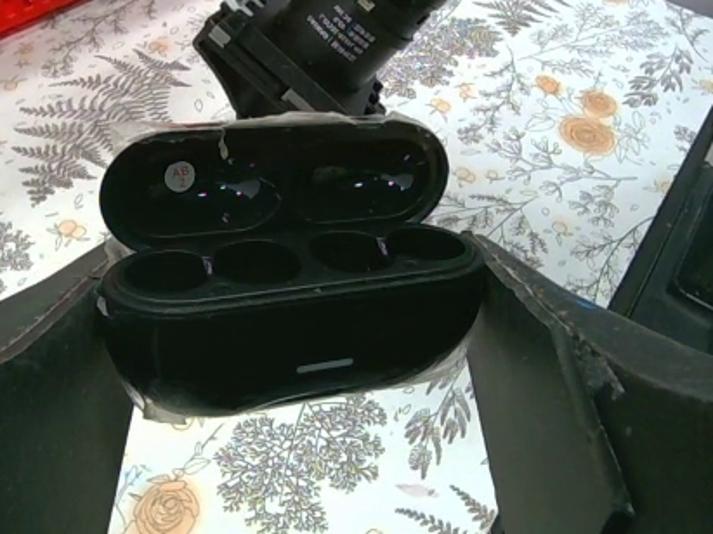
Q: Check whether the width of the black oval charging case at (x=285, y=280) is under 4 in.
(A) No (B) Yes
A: B
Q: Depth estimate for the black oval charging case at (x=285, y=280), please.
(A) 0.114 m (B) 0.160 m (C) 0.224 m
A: A
